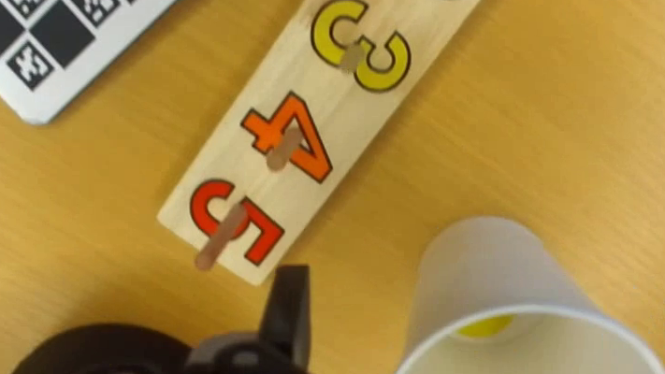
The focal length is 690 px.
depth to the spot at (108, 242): 317 millimeters
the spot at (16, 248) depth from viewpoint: 322 millimeters
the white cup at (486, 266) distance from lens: 229 millimeters
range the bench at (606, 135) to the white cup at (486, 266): 96 millimeters
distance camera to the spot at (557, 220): 297 millimeters
